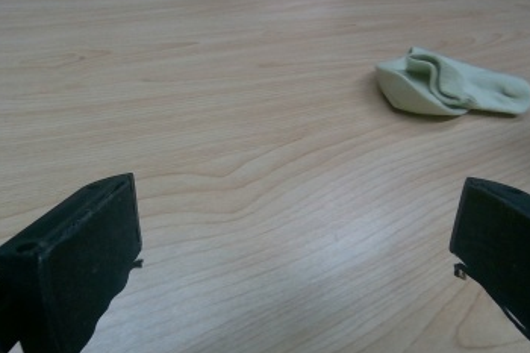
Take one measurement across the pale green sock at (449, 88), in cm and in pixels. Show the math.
Actual size ≈ 12.0 cm
Edges: (378, 70), (528, 108)
Apparent size = √((528 − 378)² + (108 − 70)²) = 155 px
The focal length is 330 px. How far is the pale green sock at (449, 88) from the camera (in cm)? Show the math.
Depth = focal length × actual size ÷ apparent size = 330 × 12.0 ÷ 155 = 25.5 cm
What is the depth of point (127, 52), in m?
0.269
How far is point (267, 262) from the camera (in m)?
0.144
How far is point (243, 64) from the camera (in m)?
0.271
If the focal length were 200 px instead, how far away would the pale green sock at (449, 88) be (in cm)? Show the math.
Depth = focal length × actual size ÷ apparent size = 200 × 12.0 ÷ 155 = 15.5 cm
